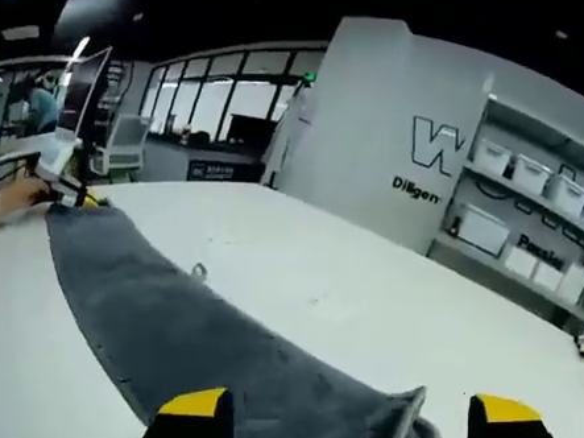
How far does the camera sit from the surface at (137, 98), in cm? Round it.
585 centimetres.
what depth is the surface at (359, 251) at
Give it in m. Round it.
0.70 metres.
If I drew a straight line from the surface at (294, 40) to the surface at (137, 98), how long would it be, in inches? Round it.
181 inches.
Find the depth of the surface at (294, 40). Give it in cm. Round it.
350 centimetres.
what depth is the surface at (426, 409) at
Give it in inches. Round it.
9 inches.
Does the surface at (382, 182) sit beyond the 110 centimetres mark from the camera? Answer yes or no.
Yes.
